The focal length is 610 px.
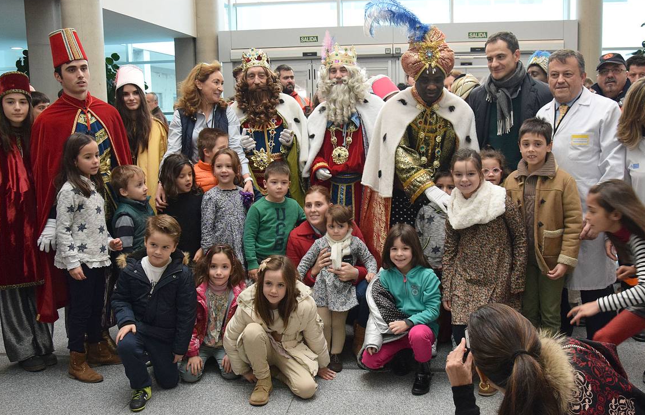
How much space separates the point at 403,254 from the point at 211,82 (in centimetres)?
194

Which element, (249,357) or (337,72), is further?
(337,72)

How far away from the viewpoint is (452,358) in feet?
6.16

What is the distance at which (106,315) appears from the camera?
3893 mm

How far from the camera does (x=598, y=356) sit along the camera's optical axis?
5.78 feet

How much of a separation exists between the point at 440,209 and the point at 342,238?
64 centimetres

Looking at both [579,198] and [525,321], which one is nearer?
[525,321]

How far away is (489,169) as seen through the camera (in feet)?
12.3

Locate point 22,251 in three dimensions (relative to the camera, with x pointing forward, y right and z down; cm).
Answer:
(371, -179, 26)

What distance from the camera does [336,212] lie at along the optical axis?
3.79 metres

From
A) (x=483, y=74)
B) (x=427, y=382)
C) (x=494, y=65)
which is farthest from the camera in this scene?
(x=483, y=74)

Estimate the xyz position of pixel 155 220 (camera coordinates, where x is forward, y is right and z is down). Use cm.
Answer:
(343, -92, 7)

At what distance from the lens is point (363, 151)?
4378mm

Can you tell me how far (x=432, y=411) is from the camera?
3098mm

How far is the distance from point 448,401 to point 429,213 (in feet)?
3.95

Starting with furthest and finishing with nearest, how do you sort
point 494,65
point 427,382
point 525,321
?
point 494,65 > point 427,382 > point 525,321

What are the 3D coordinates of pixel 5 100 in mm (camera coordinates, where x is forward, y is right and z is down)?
(3692, -1875, -634)

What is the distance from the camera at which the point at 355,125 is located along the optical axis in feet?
14.4

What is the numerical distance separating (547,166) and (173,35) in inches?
370

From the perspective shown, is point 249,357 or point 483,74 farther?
point 483,74

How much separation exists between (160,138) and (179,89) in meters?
0.39

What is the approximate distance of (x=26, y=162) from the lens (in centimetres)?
382

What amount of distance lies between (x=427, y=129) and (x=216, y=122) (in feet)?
4.97
